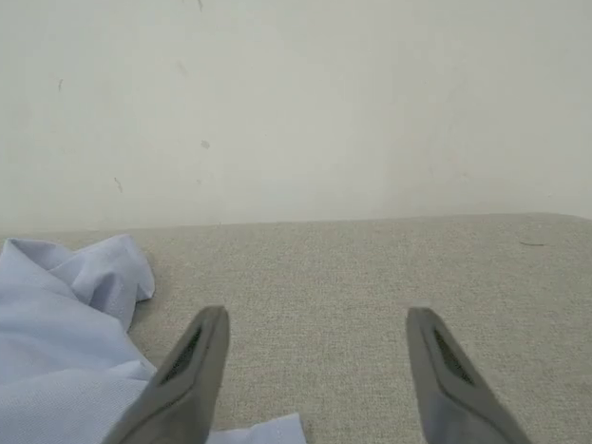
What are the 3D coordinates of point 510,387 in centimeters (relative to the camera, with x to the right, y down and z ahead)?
(12.8, 9.8, 26.6)

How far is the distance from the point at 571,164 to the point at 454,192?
0.469ft

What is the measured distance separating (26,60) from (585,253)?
0.618m

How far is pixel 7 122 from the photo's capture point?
0.592m

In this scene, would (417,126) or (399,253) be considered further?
(417,126)

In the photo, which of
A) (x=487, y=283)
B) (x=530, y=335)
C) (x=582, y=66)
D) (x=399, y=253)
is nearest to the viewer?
(x=530, y=335)

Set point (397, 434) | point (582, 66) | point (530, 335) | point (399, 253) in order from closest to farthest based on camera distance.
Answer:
1. point (397, 434)
2. point (530, 335)
3. point (399, 253)
4. point (582, 66)

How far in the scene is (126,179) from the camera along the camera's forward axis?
62.1 cm

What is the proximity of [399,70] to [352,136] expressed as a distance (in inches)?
3.56

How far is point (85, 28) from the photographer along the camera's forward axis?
529 millimetres

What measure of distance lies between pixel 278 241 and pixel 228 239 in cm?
4.9

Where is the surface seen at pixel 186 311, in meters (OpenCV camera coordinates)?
(-0.080, 0.066, 0.344)

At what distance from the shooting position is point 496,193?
1.940 feet

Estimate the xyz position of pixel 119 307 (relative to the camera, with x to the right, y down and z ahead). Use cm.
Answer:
(-12.3, 6.0, 32.9)

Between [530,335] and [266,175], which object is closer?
[530,335]

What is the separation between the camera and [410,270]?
382 mm

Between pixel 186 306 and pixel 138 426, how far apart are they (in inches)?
11.17

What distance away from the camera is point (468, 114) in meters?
0.545

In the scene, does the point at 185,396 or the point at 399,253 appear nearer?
the point at 185,396

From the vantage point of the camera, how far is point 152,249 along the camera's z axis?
44.1 cm

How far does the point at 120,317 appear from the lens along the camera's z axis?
32.7 centimetres

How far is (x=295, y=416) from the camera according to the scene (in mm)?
246

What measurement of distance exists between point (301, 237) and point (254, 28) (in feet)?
0.767
